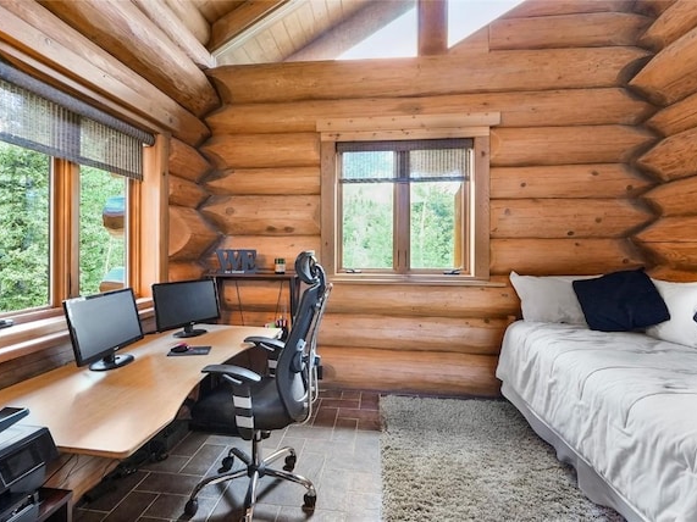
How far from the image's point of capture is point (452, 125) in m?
3.21

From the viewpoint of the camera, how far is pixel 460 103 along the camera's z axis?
3204mm

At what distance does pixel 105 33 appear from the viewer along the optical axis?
2.05 meters

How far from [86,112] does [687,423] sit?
3.21 meters

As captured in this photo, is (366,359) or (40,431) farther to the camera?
(366,359)

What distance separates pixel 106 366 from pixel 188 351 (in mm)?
423

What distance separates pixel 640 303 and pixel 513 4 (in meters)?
2.66

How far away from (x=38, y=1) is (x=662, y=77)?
4005mm

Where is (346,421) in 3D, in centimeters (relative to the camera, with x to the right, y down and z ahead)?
(-2, 122, 273)

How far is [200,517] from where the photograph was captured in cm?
174

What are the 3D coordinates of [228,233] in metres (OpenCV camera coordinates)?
(-1.19, -0.27, 3.48)

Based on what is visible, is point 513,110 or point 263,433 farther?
point 513,110

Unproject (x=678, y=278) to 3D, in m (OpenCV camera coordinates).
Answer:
(2.53, 0.14, 2.88)

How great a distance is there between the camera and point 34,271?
195cm

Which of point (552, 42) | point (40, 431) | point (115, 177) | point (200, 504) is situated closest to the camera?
point (40, 431)

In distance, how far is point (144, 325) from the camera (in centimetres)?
262

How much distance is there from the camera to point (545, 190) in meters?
3.20

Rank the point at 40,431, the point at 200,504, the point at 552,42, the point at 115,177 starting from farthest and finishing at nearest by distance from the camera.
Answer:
the point at 552,42, the point at 115,177, the point at 200,504, the point at 40,431

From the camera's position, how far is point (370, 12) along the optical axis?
141 inches

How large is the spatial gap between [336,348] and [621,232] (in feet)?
8.75

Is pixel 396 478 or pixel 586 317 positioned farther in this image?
pixel 586 317

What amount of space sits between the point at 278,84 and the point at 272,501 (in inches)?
126

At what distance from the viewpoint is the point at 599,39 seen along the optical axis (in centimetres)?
308
